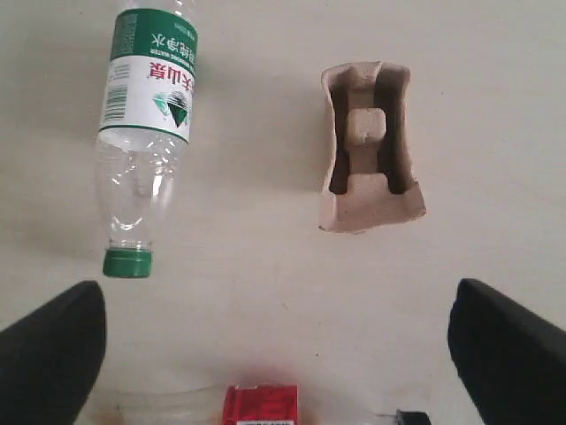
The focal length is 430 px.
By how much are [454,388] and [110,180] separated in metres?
0.287

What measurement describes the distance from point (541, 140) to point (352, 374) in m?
0.230

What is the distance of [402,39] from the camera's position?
14.47 inches

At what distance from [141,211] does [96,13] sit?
0.198 meters

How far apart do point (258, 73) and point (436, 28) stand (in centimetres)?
15.3

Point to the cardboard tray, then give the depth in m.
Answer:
(367, 150), 0.308 m

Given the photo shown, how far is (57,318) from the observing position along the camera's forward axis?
0.095m

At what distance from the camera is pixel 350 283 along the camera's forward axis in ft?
1.076

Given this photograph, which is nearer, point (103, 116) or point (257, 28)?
point (103, 116)

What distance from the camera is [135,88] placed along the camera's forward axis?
0.304 metres

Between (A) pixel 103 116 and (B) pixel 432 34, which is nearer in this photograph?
(A) pixel 103 116

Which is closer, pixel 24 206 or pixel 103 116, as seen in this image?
pixel 103 116

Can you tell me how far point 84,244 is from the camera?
1.134 ft

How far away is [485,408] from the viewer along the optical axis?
0.105 m

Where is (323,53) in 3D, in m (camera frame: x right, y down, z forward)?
(0.035, -0.119, 0.369)

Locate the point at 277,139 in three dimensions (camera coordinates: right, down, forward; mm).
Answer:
(-4, -45, 355)

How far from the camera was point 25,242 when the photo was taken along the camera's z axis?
34.8 cm

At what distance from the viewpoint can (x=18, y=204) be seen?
35.5cm
